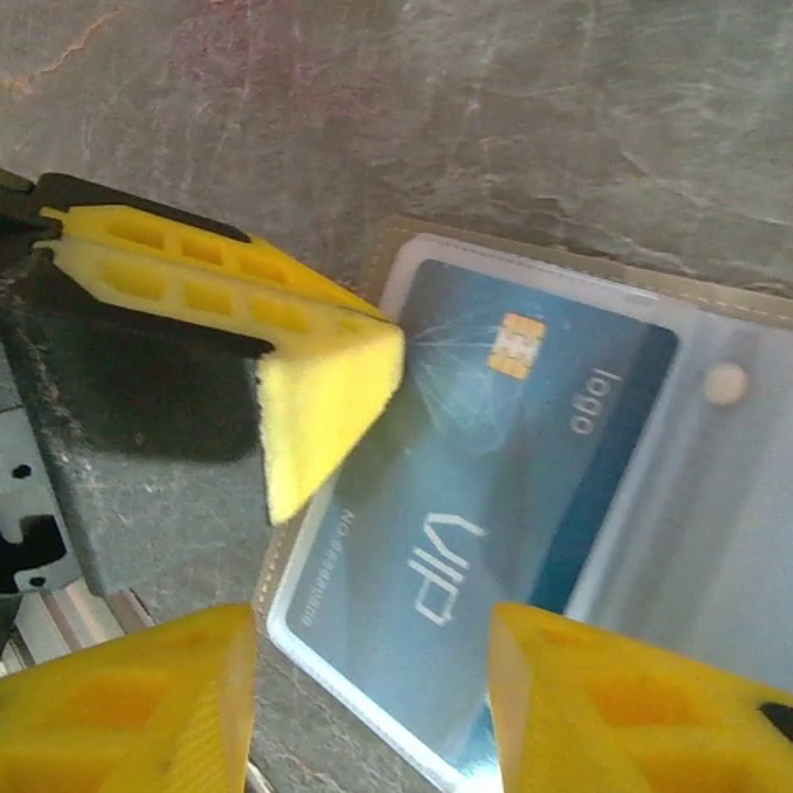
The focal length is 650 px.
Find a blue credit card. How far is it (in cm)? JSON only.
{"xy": [470, 504], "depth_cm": 13.3}
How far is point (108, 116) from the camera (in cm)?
23.0
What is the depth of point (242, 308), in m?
0.11
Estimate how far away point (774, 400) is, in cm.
10.1
